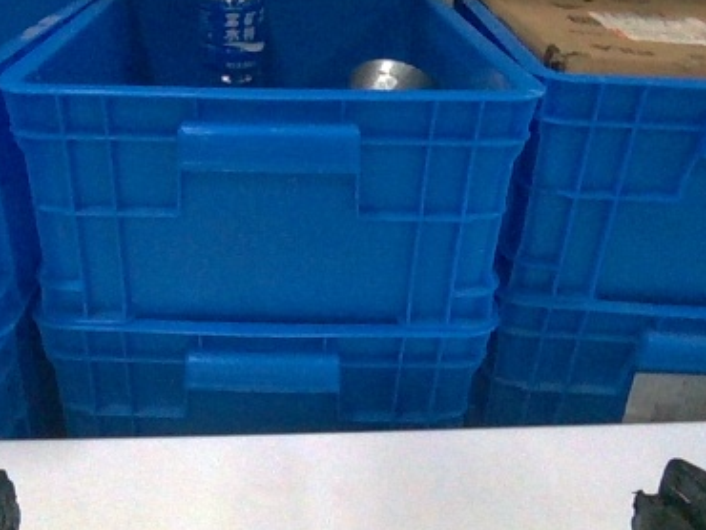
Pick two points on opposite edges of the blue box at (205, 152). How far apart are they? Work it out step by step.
Physical size ≈ 28.9 cm
Edges: (25, 152), (518, 152)
Apparent size = 518 - 25 = 493 px
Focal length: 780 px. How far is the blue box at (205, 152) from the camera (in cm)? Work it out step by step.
Depth = focal length * physical size / apparent size = 780 * 28.9 / 493 = 45.7 cm
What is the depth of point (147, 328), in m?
0.509
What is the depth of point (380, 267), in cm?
49.3
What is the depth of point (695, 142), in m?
0.482
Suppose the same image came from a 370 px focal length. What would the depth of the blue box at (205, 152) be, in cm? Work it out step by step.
Depth = focal length * physical size / apparent size = 370 * 28.9 / 493 = 21.7 cm
